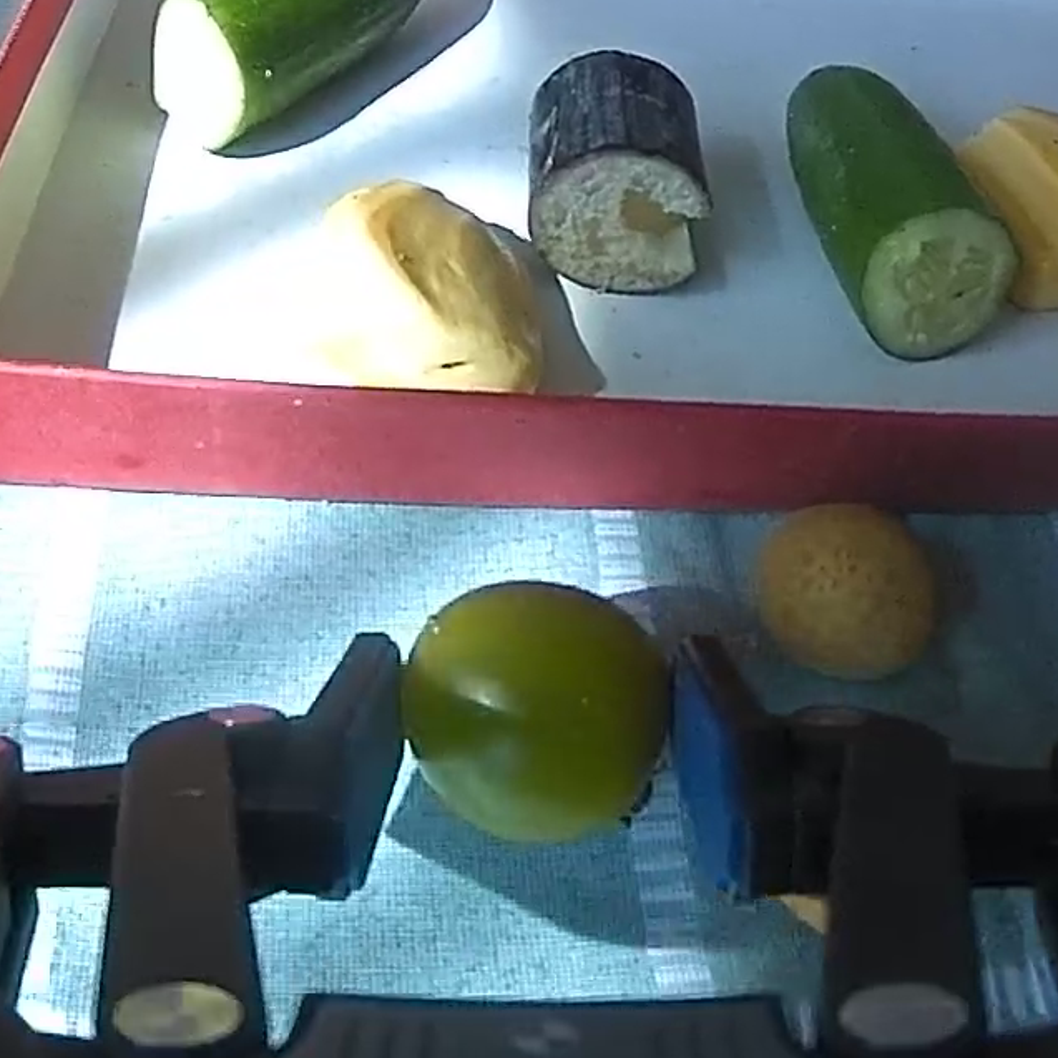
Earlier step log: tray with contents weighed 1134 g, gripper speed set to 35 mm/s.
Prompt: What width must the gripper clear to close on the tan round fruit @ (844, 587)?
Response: That'd be about 1.1 inches.

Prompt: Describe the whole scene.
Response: A gripper with two dark jaws is positioned around a shiny green round item above a pale blue-green cloth, with a tan round item nearby. Behind them is a white tray with a red rim holding cut pieces of produce, including green cucumber-like pieces, a dark-skinned chunk with a pale cut face, and yellowish pieces.

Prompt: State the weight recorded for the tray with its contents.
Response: 1134 g

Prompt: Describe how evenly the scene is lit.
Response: The lighting is uneven, with bright, washed-out patches on the left and darker areas on the right.

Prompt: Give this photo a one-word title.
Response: Produce

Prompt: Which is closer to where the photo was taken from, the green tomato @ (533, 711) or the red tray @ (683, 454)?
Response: It looks like the green tomato is nearer.

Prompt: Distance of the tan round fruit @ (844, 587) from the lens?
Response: It's roughly 7.0 inches from the lens.

